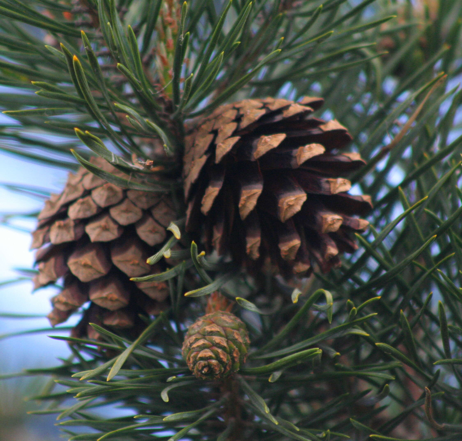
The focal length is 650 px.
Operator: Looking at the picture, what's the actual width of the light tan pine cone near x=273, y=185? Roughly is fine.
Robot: 49 mm
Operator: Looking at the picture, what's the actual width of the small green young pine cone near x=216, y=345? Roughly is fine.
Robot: 18 mm
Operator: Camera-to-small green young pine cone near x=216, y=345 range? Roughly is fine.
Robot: 159 mm
